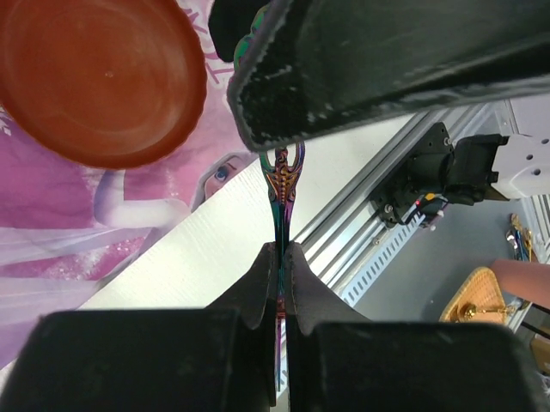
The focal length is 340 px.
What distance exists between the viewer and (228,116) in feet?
1.209

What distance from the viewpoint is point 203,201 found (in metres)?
0.359

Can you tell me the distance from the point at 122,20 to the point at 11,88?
11.0 cm

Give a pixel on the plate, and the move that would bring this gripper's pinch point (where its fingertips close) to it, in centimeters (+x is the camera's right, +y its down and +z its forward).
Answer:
[94, 77], offset (-16.5, -13.4, 14.7)

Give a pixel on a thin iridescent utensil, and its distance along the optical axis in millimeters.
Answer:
(282, 193), 123 millimeters

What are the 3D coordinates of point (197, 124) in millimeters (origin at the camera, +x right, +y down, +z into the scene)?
(-86, -86, 351)

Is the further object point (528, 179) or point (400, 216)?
point (400, 216)

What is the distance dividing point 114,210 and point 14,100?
0.115 metres

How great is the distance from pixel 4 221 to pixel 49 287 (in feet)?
0.224

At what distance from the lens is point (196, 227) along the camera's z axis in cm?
36.5

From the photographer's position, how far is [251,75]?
0.055 meters

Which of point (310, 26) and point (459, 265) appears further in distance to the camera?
point (459, 265)

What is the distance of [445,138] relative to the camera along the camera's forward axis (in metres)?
0.567

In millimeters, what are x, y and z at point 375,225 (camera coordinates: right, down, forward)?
(146, 28, 513)

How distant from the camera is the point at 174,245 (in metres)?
0.355

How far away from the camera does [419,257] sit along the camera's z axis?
1.889ft

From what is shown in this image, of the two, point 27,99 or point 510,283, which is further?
point 510,283

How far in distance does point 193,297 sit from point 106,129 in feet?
0.643

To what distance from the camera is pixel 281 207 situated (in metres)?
0.125
